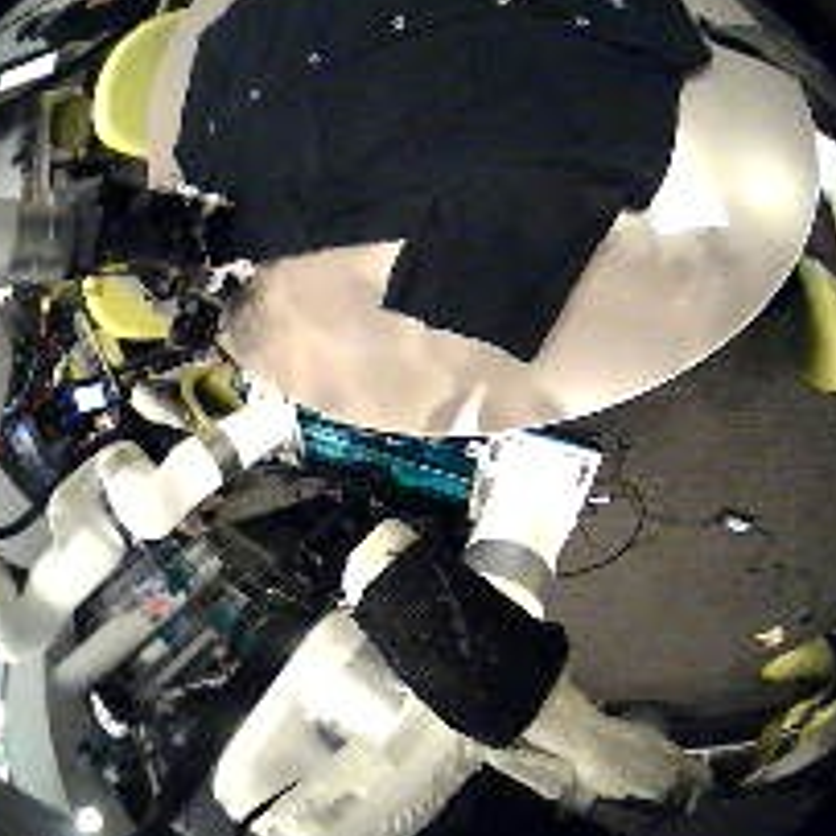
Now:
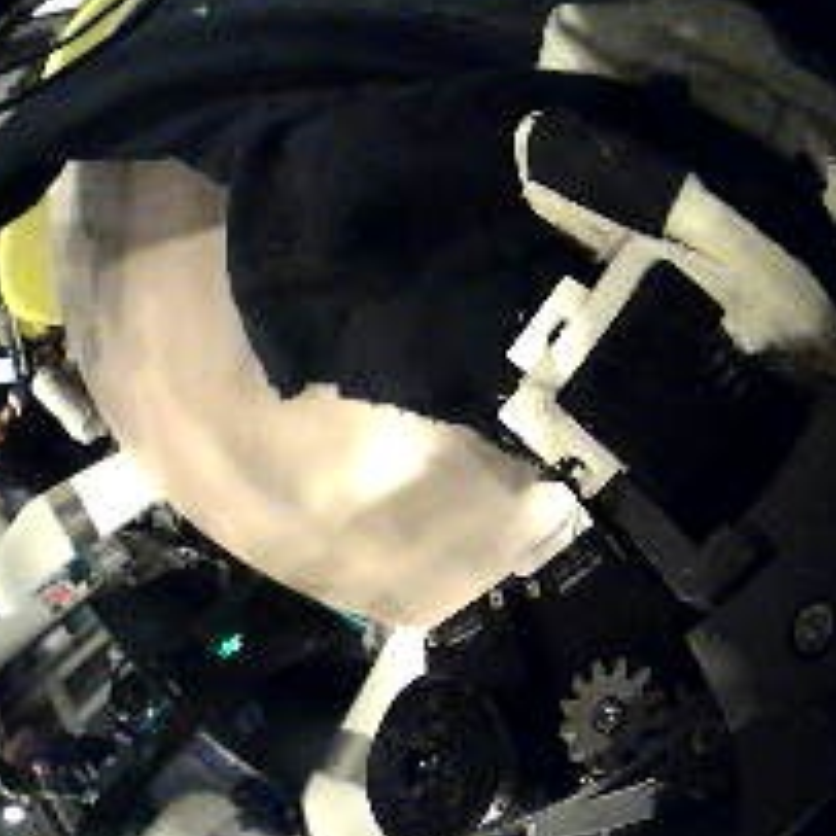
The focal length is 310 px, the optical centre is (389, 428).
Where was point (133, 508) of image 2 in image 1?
[268, 443]
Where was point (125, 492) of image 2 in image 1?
[262, 429]
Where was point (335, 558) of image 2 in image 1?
[452, 385]
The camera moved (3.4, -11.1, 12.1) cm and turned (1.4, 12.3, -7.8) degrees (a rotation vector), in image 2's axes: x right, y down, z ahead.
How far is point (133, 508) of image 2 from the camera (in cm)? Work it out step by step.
Match in image 1: (268, 443)
Lens distortion: too large to triangulate
Depth by eye ~ 34.9 cm
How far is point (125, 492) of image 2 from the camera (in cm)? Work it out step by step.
Match in image 1: (262, 429)
Lens distortion: too large to triangulate
Depth by eye ~ 33.7 cm
